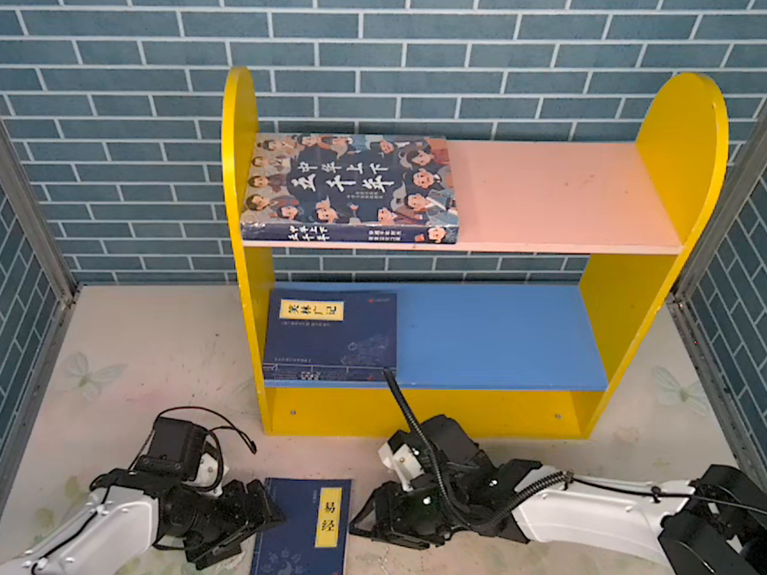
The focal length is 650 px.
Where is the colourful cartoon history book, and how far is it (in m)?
(302, 187), 0.735 m
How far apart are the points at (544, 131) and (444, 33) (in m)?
0.236
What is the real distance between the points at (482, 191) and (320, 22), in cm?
35.3
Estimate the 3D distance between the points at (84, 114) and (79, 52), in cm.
10.0
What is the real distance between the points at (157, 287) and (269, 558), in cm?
60.6
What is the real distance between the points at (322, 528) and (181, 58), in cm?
70.9
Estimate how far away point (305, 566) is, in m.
0.879
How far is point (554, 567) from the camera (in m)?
0.897
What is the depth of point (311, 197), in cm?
72.6
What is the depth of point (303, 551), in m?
0.896
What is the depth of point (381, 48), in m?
0.935
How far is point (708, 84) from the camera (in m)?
0.685
